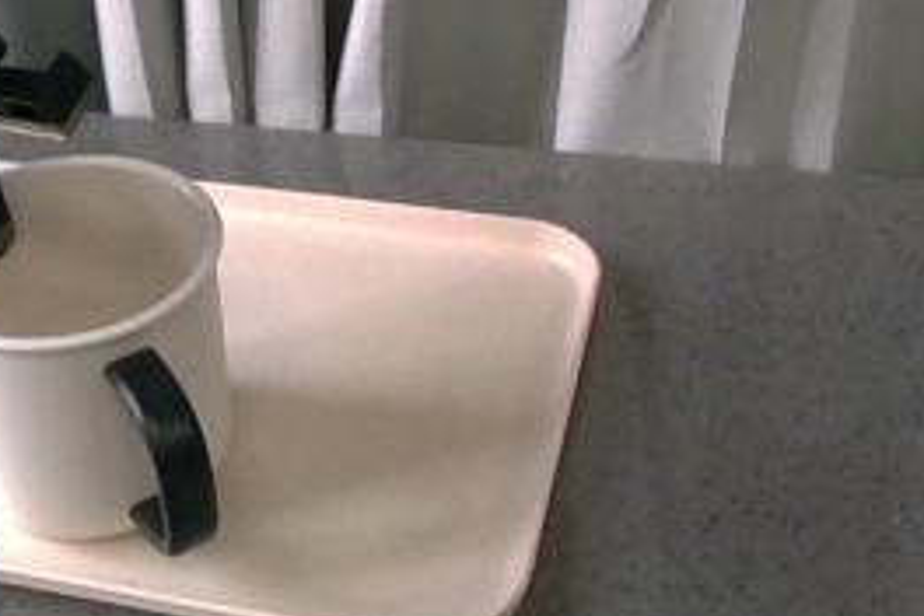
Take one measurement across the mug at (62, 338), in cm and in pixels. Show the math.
Physical size ~ 11.7 cm
Edges: (55, 162), (71, 537)
Apparent size = sqrt((71 - 55)**2 + (537 - 162)**2) = 375 px
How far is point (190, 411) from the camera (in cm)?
38.3
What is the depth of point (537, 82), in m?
0.65
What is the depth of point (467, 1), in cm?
62.8
